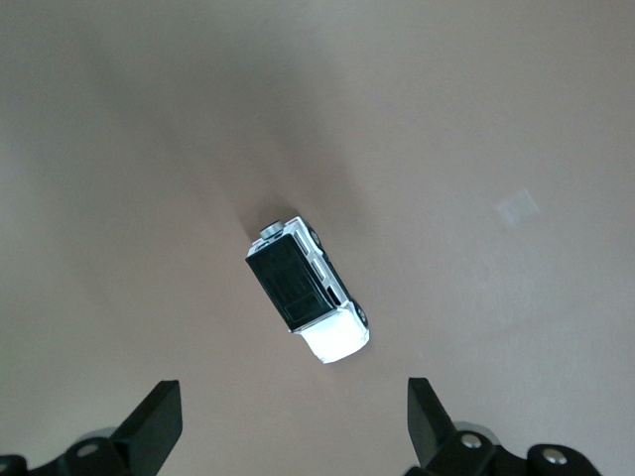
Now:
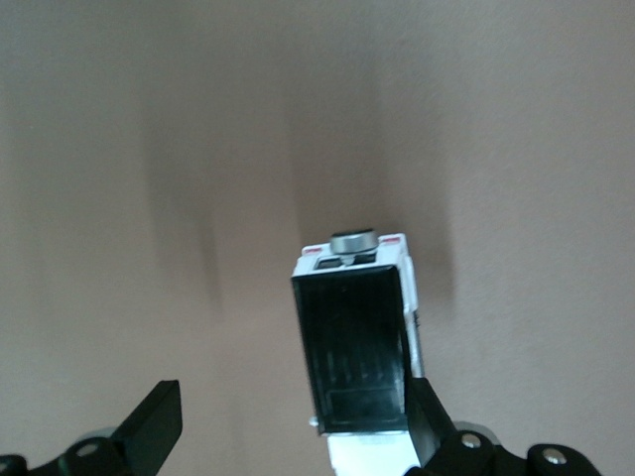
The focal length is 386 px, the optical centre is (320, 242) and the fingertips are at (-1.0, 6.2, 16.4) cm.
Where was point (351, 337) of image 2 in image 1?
[284, 276]
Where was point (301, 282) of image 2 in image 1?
[250, 259]
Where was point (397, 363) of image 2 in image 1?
[310, 278]
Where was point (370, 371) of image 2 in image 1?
[300, 288]
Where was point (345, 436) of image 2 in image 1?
[306, 328]
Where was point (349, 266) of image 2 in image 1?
[270, 242]
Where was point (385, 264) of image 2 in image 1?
[285, 234]
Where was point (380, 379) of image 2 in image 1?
[306, 290]
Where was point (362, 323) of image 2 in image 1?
[286, 267]
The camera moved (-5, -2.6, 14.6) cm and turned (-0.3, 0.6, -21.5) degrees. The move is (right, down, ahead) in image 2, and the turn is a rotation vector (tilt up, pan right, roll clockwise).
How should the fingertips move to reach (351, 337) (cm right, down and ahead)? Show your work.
In image 1: (284, 276)
Lens distortion: small
With the camera's turn undone = (284, 276) rotated by (0.3, -0.6, 21.5) degrees = (270, 258)
Shift in x = 270 - 351 = -81 px
Pixels from centre = 270 - 320 = -50 px
Depth = (focal length * move right - pixels from centre * move ahead) / shift = (386 * (-5) - (-50) * 14.6) / (-81) = (-1930 - (-730)) / (-81) = -1200 / (-81) = 14.8 cm
Right of the camera = (x - centre x) * depth / focal length = (351 - 320) * 14.8 / 386 = 1.2 cm
Down from the camera = (y - centre y) * depth / focal length = (337 - 242) * 14.8 / 386 = 3.6 cm
Offset = (right, down, depth) - fingertips = (1.2, 3.6, 14.8) - (-1.0, 6.2, 16.4) = (2.2, -2.6, -1.6) cm
Would the fingertips close on that exact spot? no
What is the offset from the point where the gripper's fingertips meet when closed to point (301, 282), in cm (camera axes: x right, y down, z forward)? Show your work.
In image 1: (250, 259)
Lens distortion: small
With the camera's turn undone = (250, 259) rotated by (0.3, -0.6, 21.5) degrees = (245, 229)
Shift in x = 245 - 301 = -56 px
Pixels from centre = 245 - 320 = -75 px
Depth = (focal length * move right - pixels from centre * move ahead) / shift = (386 * (-5) - (-75) * 14.6) / (-56) = (-1930 - (-1095)) / (-56) = -835 / (-56) = 14.9 cm
Right of the camera = (x - centre x) * depth / focal length = (301 - 320) * 14.9 / 386 = -0.7 cm
Down from the camera = (y - centre y) * depth / focal length = (282 - 242) * 14.9 / 386 = 1.5 cm
Offset = (right, down, depth) - fingertips = (-0.7, 1.5, 14.9) - (-1.0, 6.2, 16.4) = (0.3, -4.7, -1.5) cm
Would the fingertips close on that exact spot? no
